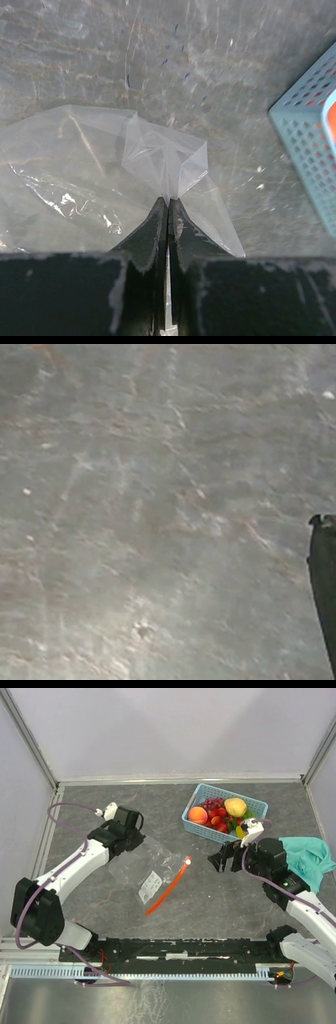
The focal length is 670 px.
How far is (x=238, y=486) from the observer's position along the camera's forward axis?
0.333 meters

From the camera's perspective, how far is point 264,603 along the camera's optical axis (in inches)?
12.55

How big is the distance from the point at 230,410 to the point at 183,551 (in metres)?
0.075

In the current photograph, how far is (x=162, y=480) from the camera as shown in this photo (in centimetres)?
34.5

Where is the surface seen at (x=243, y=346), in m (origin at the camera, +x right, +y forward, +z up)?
(0.039, 0.347, 0.086)

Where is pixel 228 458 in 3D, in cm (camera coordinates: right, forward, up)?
(3.0, 33.7, 2.7)

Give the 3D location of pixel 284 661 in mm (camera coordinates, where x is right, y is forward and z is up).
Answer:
(52, 311, -66)

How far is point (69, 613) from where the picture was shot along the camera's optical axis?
0.344 metres

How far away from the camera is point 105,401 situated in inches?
14.30

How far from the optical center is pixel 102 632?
0.338 metres

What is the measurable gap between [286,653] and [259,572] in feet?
0.124

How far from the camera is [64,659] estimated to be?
34.0 centimetres

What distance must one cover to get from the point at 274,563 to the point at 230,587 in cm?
2.4

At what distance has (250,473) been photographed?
333 millimetres

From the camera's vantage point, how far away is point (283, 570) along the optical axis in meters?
0.319
